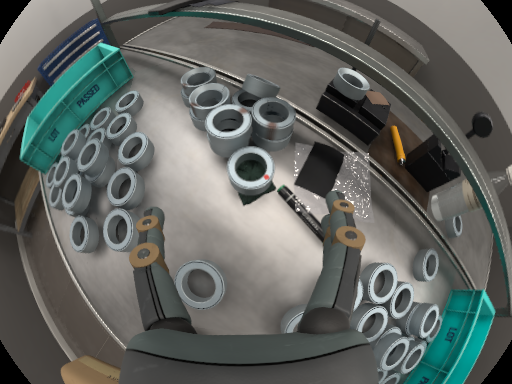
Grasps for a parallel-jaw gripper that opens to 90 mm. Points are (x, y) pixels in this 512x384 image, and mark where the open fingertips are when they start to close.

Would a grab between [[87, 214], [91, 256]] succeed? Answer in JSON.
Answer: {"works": false, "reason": "blocked"}

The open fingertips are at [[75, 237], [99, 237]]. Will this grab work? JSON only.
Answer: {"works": true}

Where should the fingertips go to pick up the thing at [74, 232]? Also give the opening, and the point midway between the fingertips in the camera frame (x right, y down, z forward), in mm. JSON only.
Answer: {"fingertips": [[80, 255], [101, 229]], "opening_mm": 85, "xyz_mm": [-306, 94, 217]}

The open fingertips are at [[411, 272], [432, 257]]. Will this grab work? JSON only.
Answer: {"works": true}

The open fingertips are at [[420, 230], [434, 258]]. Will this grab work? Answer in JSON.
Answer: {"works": false, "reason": "slips"}

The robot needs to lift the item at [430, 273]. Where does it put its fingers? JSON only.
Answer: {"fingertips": [[420, 286], [424, 244]]}

